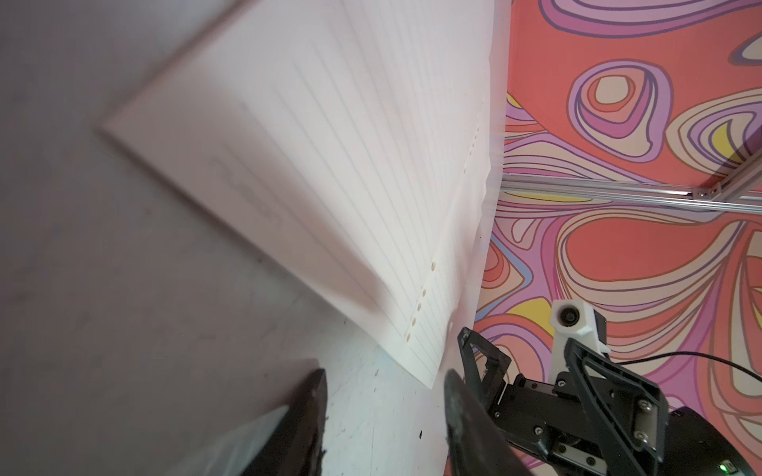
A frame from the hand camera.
- Report the depth value at the notebook. [centimeters]
- 6.6cm.
- Horizontal and vertical move so the jaws point at the notebook? [centimeters]
- 1.7cm left and 8.2cm up.
